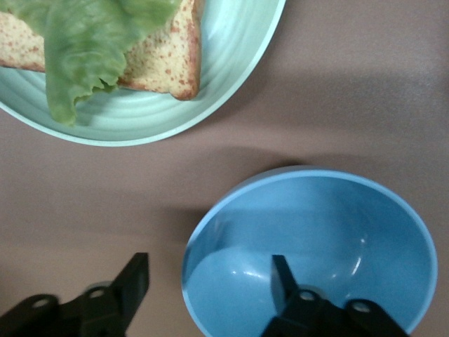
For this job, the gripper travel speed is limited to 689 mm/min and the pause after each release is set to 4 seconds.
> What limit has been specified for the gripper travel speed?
The gripper travel speed is limited to 689 mm/min.
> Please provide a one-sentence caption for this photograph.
A robotic gripper is positioned near tableware on a brownish surface, with bread and lettuce on a plate in the upper left.
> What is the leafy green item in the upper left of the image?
It appears to be a piece of lettuce.
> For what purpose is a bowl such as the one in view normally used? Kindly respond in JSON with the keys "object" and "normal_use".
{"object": "bowl", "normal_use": "holding or serving food"}
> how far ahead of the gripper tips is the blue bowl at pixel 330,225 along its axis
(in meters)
0.026
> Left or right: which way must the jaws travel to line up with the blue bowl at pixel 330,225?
right
